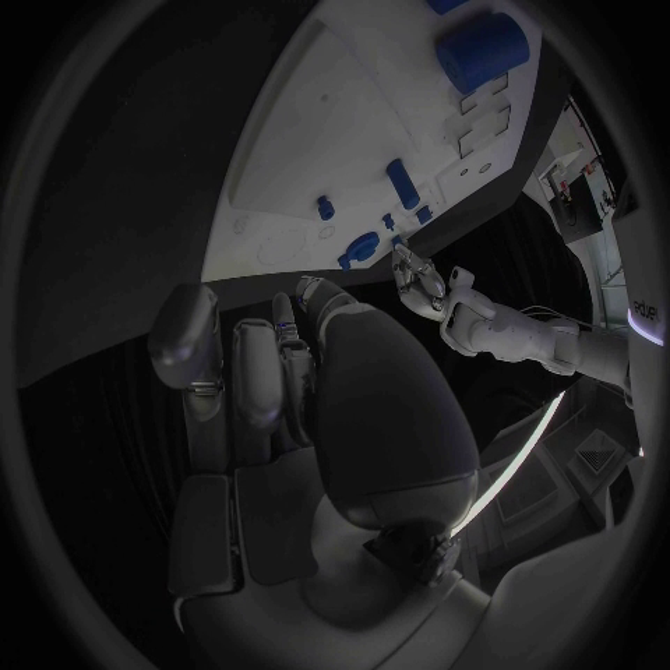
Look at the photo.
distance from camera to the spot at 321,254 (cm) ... 28.6
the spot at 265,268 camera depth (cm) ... 24.0
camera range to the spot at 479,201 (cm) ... 32.8
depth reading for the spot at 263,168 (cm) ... 9.4
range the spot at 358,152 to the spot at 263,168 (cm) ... 7.0
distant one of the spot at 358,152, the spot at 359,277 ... spot at 359,277
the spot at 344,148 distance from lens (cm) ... 10.7
